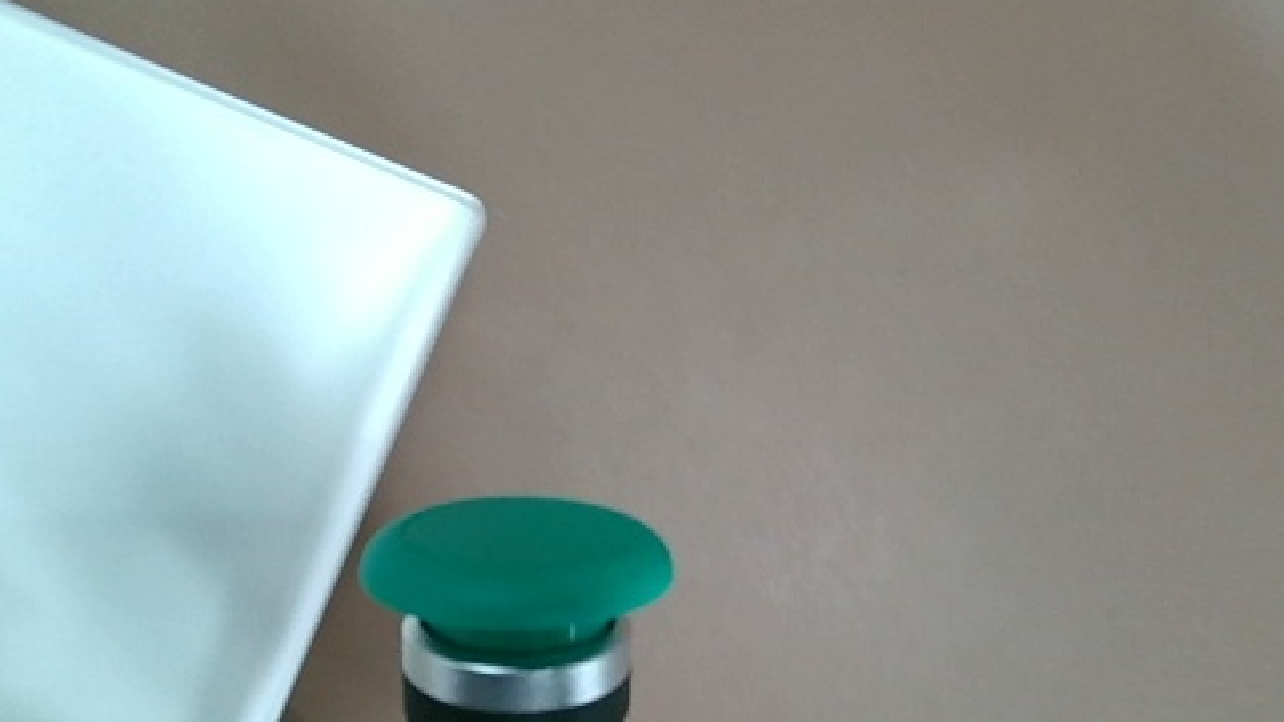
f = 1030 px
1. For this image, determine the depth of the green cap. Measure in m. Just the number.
0.122
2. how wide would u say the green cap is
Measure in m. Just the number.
0.038
